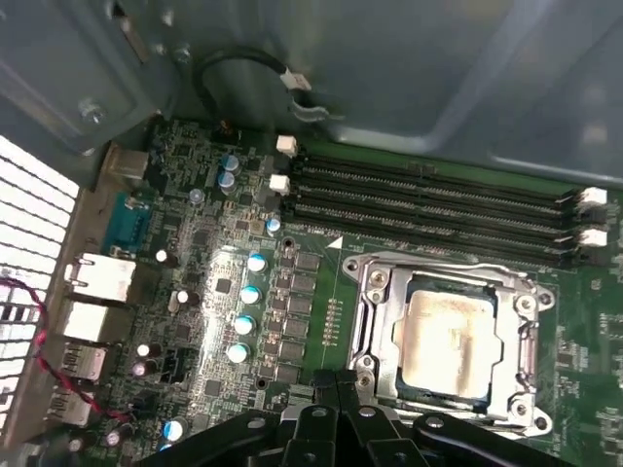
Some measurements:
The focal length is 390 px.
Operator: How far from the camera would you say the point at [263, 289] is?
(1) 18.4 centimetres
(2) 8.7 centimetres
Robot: 1
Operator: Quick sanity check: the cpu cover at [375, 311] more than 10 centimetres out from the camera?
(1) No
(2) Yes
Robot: 2
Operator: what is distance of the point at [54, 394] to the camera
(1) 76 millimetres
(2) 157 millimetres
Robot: 2
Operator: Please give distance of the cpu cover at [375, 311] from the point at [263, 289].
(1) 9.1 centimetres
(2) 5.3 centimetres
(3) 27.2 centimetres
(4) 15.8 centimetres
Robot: 2
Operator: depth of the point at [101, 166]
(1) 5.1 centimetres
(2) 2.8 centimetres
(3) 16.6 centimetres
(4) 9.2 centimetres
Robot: 3
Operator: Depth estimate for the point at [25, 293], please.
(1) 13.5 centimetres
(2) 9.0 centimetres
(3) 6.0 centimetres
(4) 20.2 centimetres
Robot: 1
